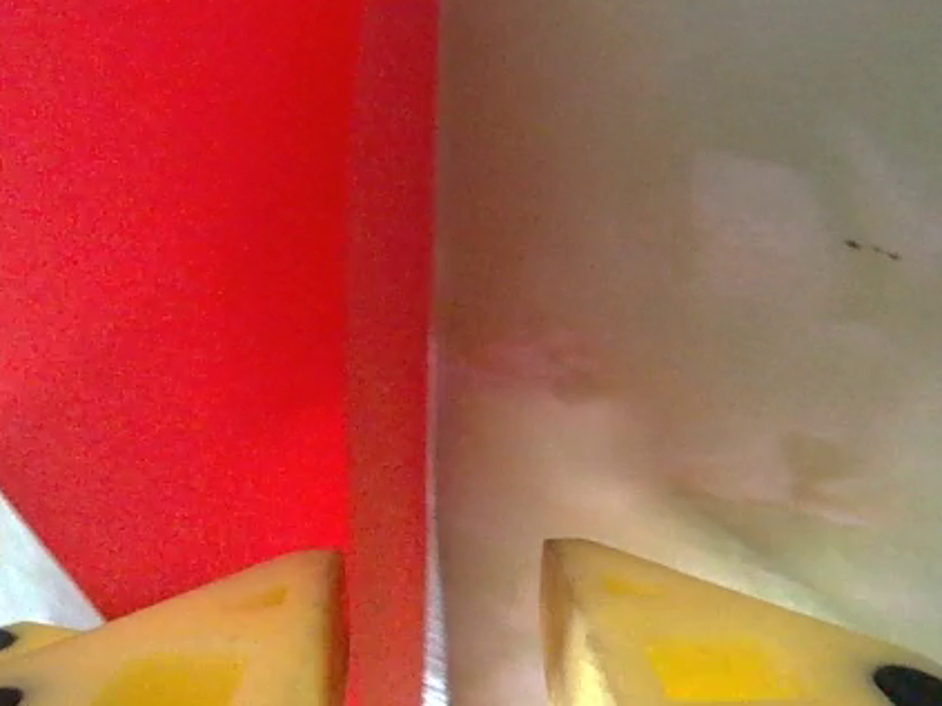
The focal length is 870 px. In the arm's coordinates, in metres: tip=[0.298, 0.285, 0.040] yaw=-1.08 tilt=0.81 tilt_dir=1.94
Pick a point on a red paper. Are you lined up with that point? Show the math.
Red paper: at (112, 188)
Where the gripper would land if it went straight down: (586, 483)
Offset right in the image ~ -0.038 m
Offset up in the image ~ 0.040 m
Image right, in the arm's axes = (cos(yaw), sin(yaw)) = (cos(-1.08), sin(-1.08)) = (0.471, -0.882)
Image up, in the arm's axes = (-sin(yaw), cos(yaw)) = (0.882, 0.471)
Move = offset right * image right + offset up * image up = -0.038 * (0.471, -0.882) + 0.040 * (0.882, 0.471) = (0.017, 0.052) m
Target = tip + move = (0.298, 0.285) + (0.017, 0.052) = (0.315, 0.337) m
Distance to move = sqrt(0.017**2 + 0.052**2) = 0.055 m
Lined up (within 0.02 m)? 0.055 >= 0.02, so no
